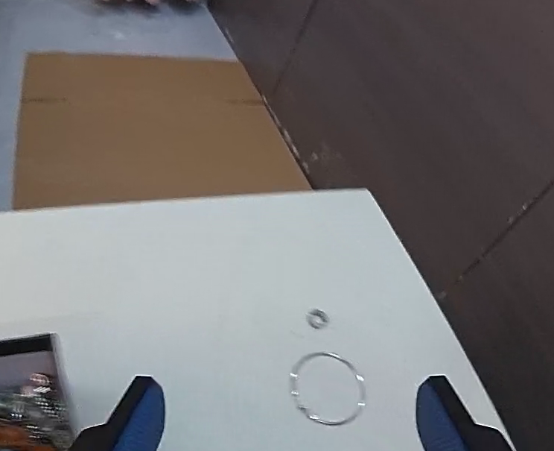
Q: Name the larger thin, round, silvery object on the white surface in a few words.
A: A thin metallic ring or bracelet
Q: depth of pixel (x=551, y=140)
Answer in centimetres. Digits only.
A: 57.6
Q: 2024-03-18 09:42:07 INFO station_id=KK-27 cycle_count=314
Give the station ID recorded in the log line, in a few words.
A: KK-27
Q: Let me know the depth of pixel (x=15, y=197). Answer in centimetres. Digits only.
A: 79.9
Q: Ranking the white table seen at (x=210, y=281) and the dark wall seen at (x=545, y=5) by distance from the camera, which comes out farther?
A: dark wall
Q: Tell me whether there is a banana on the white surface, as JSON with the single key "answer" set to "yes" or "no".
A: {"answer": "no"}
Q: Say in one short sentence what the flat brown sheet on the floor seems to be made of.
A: It seems to be made of cardboard.
